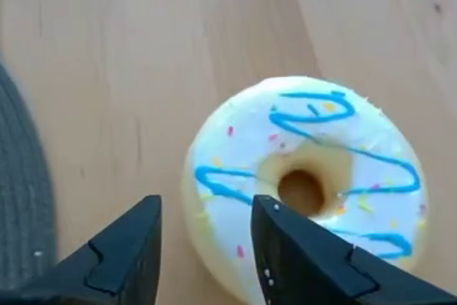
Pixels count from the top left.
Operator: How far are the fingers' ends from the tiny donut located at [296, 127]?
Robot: My estimate: 4.8 centimetres.
